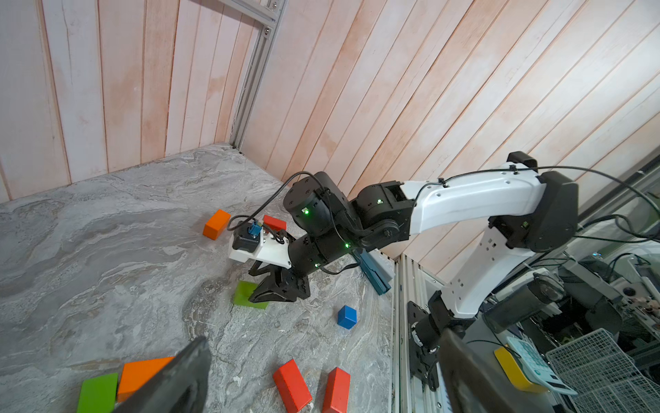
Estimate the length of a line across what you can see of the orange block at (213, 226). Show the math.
True size ≈ 6.1 cm
Edge pixels: (207, 236), (225, 212)
Size in the image = √((225 − 207)² + (236 − 212)²) = 30 px
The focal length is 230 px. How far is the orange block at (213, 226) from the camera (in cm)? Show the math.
Depth = focal length × true size ÷ size in the image = 230 × 6.1 ÷ 30 = 46.8 cm
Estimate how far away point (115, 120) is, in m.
0.439
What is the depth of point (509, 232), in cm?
39.0
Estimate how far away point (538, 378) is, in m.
0.603
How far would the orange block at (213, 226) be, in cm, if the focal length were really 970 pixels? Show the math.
Depth = focal length × true size ÷ size in the image = 970 × 6.1 ÷ 30 = 197.2 cm
